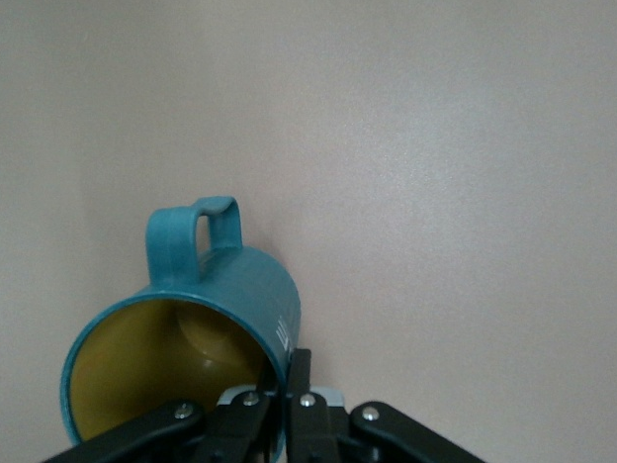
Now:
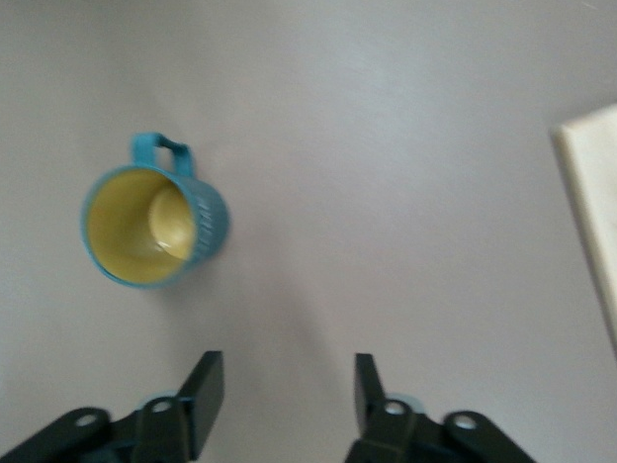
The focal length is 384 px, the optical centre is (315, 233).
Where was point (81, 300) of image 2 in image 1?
[25, 404]
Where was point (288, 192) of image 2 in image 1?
[366, 279]
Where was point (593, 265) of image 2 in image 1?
out of view
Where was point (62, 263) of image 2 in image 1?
[6, 344]
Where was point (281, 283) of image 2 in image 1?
hidden
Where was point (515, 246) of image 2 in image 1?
out of view
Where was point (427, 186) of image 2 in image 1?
[566, 294]
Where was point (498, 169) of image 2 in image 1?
out of view
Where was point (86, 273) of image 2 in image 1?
[41, 363]
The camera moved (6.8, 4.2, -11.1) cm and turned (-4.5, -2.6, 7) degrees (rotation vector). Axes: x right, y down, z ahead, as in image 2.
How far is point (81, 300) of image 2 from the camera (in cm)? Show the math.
Same point in image 1: (25, 404)
Lens distortion: small
Corrected for the turn = (25, 404) rotated by (4.5, 2.6, -7) degrees = (80, 395)
Shift in y = 395 - 300 = 95 px
Pixels from centre = 395 - 233 = 162 px
Depth = (focal length × move down - pixels from centre × move ahead) / shift = (384 × 4.2 - 162 × (-11.1)) / 95 = (1612.8 - (-1798.2)) / 95 = 3411 / 95 = 35.9 cm
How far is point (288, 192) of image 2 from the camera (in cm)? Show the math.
Same point in image 1: (366, 279)
Lens distortion: small
Corrected for the turn = (366, 279) rotated by (4.5, 2.6, -7) degrees = (387, 241)
Shift in x = 387 - 288 = 99 px
Pixels from centre = 387 - 315 = 72 px
Depth = (focal length × move right - pixels from centre × move ahead) / shift = (384 × 6.8 - 72 × (-11.1)) / 99 = (2611.2 - (-799.2)) / 99 = 3410.4 / 99 = 34.4 cm
